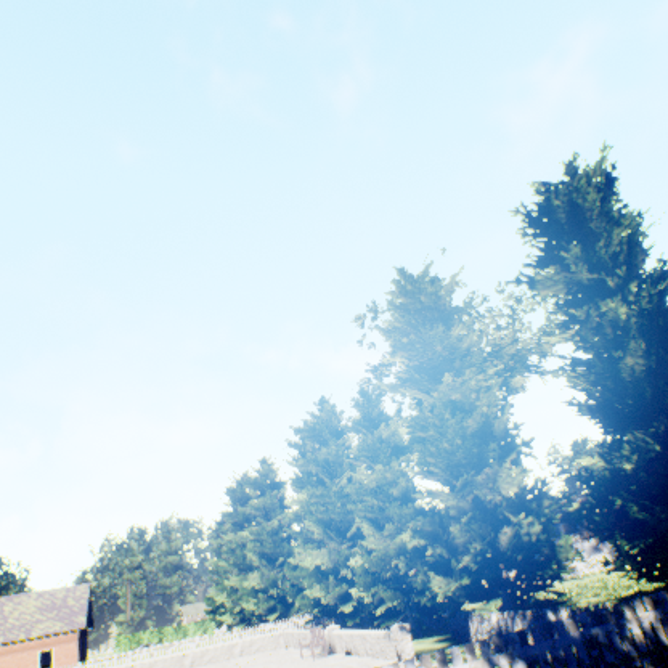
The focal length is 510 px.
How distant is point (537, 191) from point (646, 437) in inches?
301

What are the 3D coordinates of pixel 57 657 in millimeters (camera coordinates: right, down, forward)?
(-25395, 29839, 45150)

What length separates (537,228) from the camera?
47.4 ft

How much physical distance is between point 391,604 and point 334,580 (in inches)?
209

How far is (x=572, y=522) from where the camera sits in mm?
44435

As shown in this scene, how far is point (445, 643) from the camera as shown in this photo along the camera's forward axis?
16.9 m

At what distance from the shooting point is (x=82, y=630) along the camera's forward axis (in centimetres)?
4644

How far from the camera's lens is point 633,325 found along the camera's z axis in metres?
12.0

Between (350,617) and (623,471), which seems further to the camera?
(350,617)

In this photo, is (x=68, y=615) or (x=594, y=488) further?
(x=68, y=615)

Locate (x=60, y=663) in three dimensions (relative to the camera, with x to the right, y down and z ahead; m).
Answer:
(-25.03, 30.35, 44.98)

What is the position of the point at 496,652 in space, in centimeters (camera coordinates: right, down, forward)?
(201, 394, 601)

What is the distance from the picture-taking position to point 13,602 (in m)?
49.4

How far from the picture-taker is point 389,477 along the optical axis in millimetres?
21490

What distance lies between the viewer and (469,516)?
15.5 meters

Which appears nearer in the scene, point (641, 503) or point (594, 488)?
point (641, 503)

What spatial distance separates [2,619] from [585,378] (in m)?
57.5

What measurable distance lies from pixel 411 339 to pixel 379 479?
6596 mm

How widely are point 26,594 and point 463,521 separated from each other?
53770mm

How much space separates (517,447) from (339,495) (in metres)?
10.6

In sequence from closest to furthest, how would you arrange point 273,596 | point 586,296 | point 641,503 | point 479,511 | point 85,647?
point 641,503
point 586,296
point 479,511
point 273,596
point 85,647

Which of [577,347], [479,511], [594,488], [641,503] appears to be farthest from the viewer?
[479,511]

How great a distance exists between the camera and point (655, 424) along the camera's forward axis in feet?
37.7
